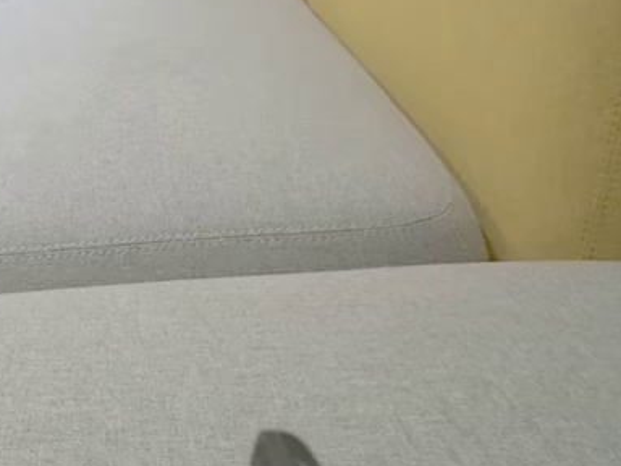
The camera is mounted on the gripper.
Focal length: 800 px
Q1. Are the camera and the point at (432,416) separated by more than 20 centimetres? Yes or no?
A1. yes

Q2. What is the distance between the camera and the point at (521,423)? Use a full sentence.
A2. The point at (521,423) is at a depth of 35.0 centimetres.

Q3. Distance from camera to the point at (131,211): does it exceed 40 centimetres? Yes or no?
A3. yes

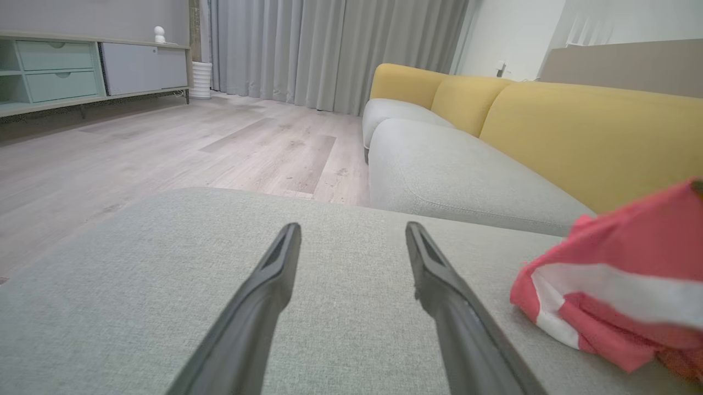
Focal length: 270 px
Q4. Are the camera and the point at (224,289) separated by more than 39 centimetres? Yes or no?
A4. no

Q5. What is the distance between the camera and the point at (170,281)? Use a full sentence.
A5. The point at (170,281) is at a depth of 23.2 centimetres.

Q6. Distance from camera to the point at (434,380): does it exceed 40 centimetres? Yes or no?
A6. no

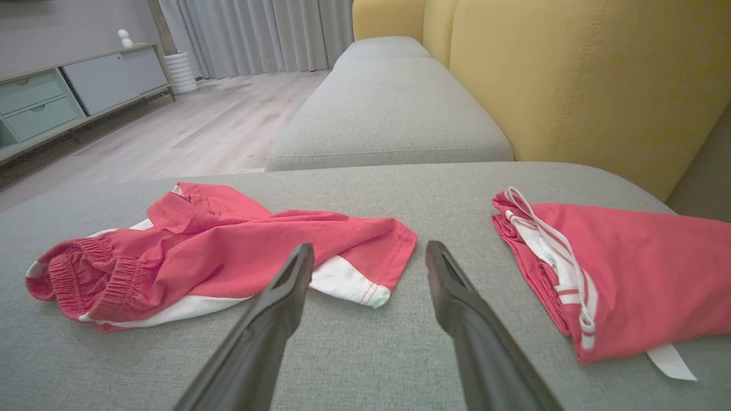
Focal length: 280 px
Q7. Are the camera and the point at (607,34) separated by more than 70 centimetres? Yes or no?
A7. no

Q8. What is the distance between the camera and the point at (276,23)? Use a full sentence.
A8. The point at (276,23) is at a depth of 306.9 centimetres.

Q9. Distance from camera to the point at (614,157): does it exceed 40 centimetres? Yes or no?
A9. yes

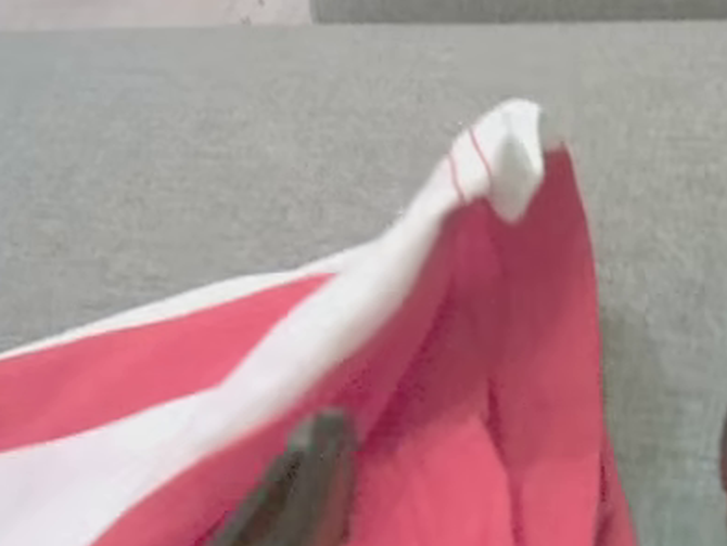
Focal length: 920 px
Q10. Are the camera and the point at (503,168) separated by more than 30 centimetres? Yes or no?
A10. no

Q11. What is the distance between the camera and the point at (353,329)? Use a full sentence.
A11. The point at (353,329) is at a depth of 14.9 centimetres.

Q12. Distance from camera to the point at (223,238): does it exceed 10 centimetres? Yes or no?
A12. yes

